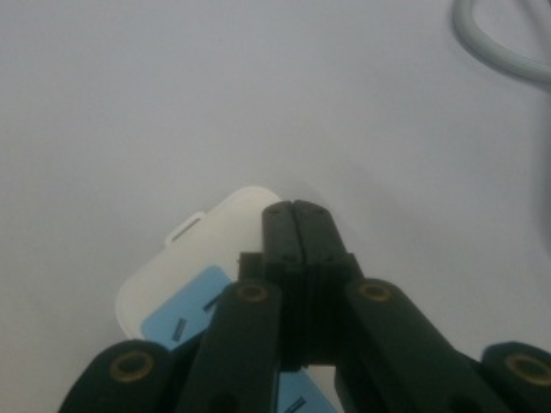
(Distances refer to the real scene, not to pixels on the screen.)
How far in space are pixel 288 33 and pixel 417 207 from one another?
9.9 centimetres

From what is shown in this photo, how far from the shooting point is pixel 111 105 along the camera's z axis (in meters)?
0.169

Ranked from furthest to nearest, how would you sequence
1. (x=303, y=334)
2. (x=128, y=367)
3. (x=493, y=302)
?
(x=493, y=302), (x=303, y=334), (x=128, y=367)

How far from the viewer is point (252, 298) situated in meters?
0.072

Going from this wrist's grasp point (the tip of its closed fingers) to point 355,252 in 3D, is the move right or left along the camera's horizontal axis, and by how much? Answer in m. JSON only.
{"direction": "right", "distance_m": 0.029}

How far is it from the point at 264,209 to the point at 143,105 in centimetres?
8.2

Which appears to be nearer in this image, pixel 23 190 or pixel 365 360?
pixel 365 360

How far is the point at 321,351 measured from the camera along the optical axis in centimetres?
8.2

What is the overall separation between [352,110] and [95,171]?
118mm

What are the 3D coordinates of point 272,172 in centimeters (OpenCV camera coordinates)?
(-0.1, -1.5, 16.4)

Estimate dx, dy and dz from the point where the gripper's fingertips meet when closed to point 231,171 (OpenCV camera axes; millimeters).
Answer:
(-23, -22, 51)

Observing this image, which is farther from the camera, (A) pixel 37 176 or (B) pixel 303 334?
(A) pixel 37 176

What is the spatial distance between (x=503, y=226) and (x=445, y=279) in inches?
1.34

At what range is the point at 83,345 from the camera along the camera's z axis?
0.151 metres

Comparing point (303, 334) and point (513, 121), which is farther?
point (513, 121)

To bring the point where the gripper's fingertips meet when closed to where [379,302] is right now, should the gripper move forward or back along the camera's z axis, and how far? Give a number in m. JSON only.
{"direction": "back", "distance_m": 0.043}

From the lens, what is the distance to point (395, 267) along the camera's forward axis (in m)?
0.157

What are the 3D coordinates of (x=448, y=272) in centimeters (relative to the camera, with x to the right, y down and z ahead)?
(7.1, 2.7, 15.7)

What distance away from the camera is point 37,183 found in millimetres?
163

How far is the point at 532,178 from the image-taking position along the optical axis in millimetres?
163

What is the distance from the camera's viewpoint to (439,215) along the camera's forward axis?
0.161 meters

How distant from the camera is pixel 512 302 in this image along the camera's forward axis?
0.508ft

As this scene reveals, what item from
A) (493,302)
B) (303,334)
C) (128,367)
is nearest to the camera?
(128,367)

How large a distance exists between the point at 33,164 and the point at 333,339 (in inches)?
6.11

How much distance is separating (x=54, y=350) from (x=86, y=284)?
0.029 meters

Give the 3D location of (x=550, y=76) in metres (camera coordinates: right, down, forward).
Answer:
(0.119, -0.056, 0.167)

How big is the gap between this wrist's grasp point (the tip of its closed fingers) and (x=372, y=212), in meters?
0.061
